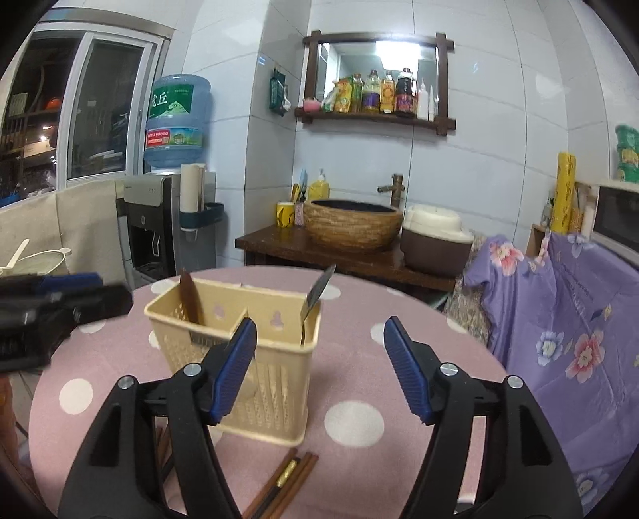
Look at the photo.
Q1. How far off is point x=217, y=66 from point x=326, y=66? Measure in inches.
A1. Straight line: 22.3 in.

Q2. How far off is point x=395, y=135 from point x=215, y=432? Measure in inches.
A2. Straight line: 47.6 in.

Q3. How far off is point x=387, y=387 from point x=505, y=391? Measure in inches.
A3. Straight line: 10.5 in.

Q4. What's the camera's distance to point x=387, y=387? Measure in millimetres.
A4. The depth is 295 mm.

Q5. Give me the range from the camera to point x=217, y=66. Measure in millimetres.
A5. Around 771 mm.

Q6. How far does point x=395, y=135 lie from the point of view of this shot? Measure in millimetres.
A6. I'd say 1011 mm.

